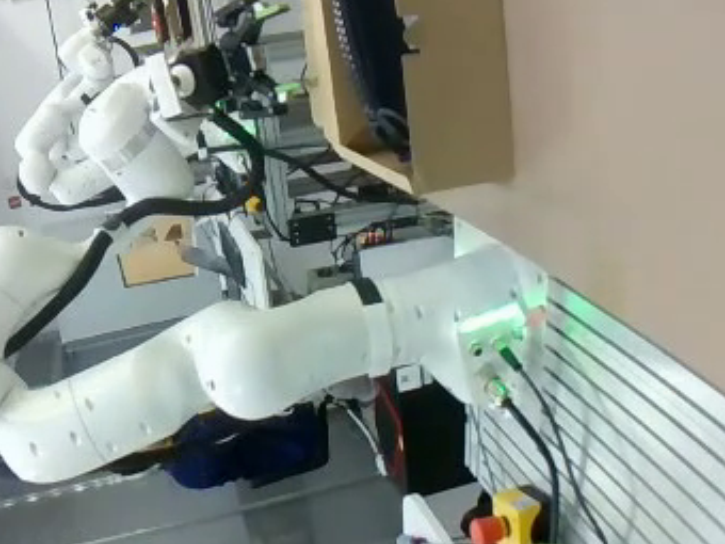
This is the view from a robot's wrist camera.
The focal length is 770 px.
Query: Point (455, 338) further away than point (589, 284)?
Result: yes
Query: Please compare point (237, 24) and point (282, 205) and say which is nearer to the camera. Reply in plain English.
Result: Between point (282, 205) and point (237, 24), the nearer to the camera turns out to be point (237, 24).
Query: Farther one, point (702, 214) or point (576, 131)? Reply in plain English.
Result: In this photo, of point (702, 214) and point (576, 131), the more distant one is point (576, 131).
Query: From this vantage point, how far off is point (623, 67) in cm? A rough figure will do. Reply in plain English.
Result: Point (623, 67) sits 44 centimeters from the camera.
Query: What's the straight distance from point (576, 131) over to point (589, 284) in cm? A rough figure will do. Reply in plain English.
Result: The direct distance between point (576, 131) and point (589, 284) works out to 11 centimeters.
